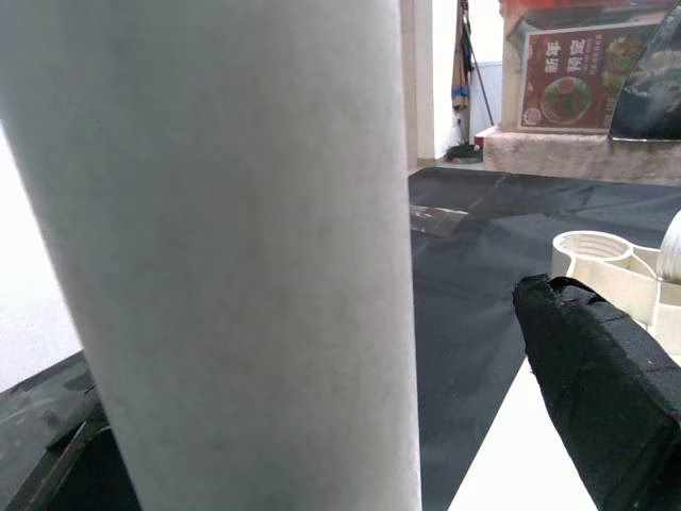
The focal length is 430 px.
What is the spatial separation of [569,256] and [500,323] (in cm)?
7.2

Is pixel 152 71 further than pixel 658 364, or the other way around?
pixel 658 364

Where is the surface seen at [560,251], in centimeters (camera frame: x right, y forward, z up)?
(17.1, 33.3, -0.1)

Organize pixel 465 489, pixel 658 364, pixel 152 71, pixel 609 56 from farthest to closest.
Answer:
pixel 609 56 > pixel 465 489 > pixel 658 364 > pixel 152 71

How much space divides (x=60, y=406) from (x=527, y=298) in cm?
33.5

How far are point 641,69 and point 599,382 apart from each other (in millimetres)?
915

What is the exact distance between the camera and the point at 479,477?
8.53 inches

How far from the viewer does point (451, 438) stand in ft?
0.810

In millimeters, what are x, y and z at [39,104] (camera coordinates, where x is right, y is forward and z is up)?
(-26, 37, 12)

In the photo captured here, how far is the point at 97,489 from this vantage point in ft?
0.209

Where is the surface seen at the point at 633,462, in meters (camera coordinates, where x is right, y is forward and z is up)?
(0.042, 0.061, -0.030)

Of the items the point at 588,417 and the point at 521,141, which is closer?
the point at 588,417

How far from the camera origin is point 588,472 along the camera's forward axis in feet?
0.232

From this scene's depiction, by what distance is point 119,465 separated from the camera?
6.6 cm

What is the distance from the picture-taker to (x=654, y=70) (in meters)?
0.748

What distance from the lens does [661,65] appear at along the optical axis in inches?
29.22

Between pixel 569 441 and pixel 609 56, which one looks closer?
pixel 569 441

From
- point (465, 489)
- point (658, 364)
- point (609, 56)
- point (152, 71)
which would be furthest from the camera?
point (609, 56)

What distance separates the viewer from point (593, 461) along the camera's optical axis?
6.9 cm

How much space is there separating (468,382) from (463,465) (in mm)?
64

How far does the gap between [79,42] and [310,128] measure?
0.020m

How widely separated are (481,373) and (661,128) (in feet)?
2.415

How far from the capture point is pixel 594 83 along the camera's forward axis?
82.9 cm
